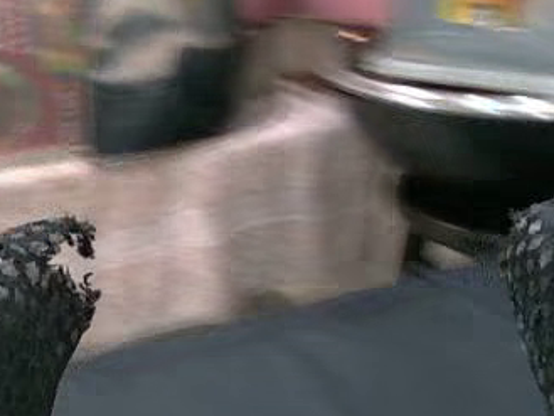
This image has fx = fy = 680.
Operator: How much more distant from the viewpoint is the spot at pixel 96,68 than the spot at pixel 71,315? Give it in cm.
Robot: The spot at pixel 96,68 is 57.1 cm farther back.
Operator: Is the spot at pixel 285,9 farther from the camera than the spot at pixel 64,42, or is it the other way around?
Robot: The spot at pixel 285,9, I'd say.
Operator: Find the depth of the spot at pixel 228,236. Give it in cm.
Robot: It's roughly 75.5 cm from the lens.
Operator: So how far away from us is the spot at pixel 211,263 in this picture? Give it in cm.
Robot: Looks like 75.6 cm.
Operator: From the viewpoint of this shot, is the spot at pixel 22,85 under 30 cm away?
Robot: No
